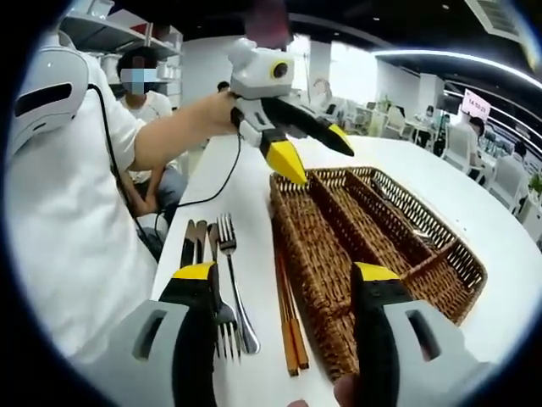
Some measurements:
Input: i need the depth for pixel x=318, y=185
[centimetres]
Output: 31.7 centimetres
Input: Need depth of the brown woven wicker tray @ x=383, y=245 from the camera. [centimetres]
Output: 23.1 centimetres
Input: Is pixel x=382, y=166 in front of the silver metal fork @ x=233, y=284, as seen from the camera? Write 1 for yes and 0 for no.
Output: 0
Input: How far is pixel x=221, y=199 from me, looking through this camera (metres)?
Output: 0.333 metres
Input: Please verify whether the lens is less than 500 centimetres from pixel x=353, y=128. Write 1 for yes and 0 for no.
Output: 1
